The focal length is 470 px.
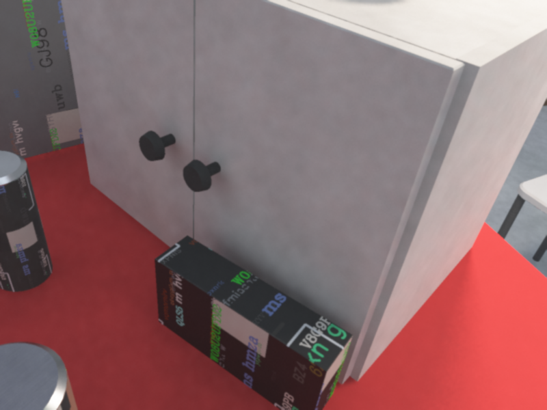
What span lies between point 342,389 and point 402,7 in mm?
314

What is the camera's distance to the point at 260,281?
393 mm

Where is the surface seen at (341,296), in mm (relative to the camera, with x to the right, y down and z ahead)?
(53, 72, 370)

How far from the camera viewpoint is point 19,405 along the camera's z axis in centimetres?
25.5

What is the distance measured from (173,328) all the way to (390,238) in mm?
233

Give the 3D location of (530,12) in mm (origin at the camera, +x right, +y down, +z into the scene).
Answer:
(190, -142, 350)

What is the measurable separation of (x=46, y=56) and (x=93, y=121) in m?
0.131

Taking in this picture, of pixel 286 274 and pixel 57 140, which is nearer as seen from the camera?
pixel 286 274

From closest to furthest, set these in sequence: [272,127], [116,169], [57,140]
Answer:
[272,127], [116,169], [57,140]

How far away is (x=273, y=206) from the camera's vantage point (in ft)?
1.247

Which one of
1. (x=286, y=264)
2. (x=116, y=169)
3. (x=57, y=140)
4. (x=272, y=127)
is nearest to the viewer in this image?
(x=272, y=127)

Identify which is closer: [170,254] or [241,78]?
[241,78]

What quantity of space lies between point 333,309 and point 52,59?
0.467 meters

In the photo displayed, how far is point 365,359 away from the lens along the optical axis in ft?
1.330

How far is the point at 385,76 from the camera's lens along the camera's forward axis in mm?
267

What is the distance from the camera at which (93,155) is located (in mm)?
565

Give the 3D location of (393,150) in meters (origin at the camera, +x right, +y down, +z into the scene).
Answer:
(0.072, -0.033, 0.284)

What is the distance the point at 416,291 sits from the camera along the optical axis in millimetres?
435

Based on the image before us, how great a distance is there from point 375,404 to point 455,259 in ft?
0.663

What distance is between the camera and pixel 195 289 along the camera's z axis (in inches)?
15.16

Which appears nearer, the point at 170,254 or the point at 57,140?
the point at 170,254

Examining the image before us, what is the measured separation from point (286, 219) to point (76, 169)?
376 millimetres

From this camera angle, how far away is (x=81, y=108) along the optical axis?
1.756ft
